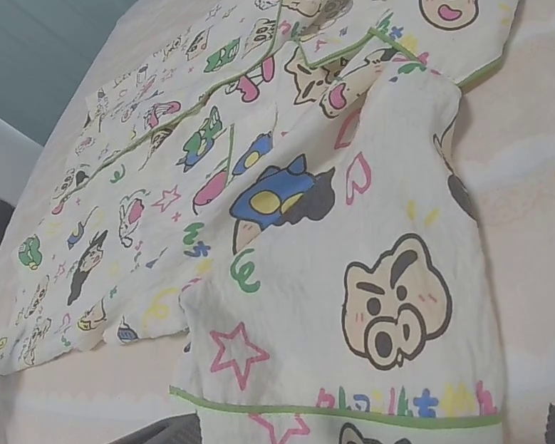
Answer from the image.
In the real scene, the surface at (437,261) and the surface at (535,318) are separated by 37 mm, point to point.
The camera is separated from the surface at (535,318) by 94 mm.
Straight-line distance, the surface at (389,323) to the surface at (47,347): 316 mm.
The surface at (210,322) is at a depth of 153 mm.
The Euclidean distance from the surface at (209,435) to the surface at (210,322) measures 47 mm.
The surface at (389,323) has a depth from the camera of 117 mm.
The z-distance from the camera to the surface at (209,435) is 142 mm.
